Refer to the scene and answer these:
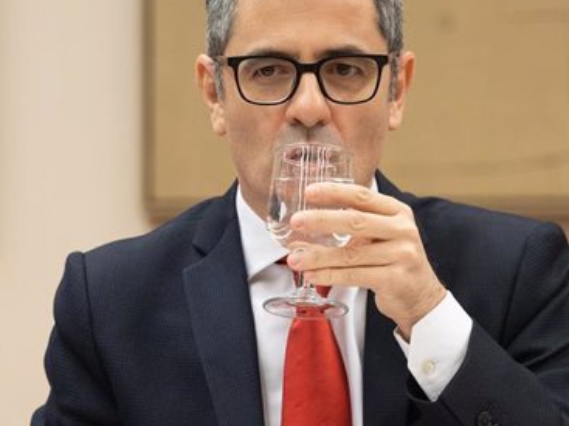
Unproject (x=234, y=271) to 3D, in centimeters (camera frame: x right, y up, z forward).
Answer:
(-7, -9, 507)

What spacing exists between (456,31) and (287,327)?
7.20 feet

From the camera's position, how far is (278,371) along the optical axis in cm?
491

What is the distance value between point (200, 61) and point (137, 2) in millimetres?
2005

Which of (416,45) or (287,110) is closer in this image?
(287,110)

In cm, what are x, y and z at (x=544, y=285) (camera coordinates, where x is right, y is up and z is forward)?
(38, -11, 502)

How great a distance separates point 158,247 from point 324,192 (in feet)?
4.26

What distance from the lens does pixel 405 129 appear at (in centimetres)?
706

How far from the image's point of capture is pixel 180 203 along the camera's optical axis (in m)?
7.06

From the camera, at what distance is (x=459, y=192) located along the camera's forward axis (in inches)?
277

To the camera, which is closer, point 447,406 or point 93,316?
point 447,406

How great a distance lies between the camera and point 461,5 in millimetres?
7053

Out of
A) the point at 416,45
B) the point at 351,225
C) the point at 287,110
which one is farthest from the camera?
the point at 416,45

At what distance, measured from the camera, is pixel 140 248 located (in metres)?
5.24

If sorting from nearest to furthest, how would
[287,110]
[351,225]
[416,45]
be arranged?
[351,225]
[287,110]
[416,45]

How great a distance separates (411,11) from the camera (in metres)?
7.07

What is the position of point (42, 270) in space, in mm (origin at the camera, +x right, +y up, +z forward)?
(-515, -122, 7284)

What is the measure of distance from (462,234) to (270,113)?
0.52m

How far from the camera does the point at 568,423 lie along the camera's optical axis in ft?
14.2

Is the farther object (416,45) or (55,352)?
(416,45)

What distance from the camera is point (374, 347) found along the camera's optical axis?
15.9ft

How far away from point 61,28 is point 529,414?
10.8ft

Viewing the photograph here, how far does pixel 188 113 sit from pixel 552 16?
0.78 metres
